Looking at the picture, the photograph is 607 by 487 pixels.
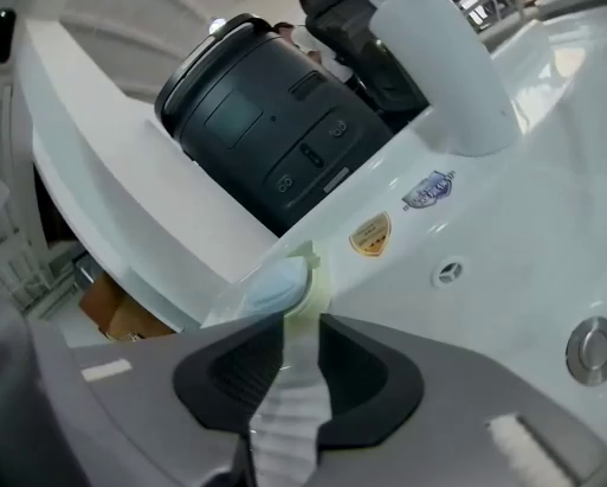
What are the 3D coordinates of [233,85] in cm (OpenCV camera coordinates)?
(-20.5, -45.2, 38.9)

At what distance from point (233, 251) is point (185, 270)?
0.10 meters

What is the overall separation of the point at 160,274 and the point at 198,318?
14.1 centimetres

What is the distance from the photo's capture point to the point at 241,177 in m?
0.50

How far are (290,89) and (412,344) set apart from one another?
59.5 centimetres

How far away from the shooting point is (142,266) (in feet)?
1.05

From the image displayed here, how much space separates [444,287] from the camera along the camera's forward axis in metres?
0.10

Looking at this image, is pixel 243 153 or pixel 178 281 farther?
pixel 243 153

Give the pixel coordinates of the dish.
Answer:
(285, 286)

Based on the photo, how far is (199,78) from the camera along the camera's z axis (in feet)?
1.20

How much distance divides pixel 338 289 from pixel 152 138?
1.869 ft

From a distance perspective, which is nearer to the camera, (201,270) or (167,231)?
(167,231)

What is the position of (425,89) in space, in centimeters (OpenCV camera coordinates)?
(7.9, -9.8, 7.8)

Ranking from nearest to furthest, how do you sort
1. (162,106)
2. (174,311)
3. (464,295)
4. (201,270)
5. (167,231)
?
1. (464,295)
2. (167,231)
3. (201,270)
4. (162,106)
5. (174,311)

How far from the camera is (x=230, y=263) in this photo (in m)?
0.34

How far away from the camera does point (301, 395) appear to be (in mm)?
142

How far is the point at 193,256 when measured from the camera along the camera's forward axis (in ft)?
0.95

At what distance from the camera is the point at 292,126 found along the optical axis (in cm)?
44.4
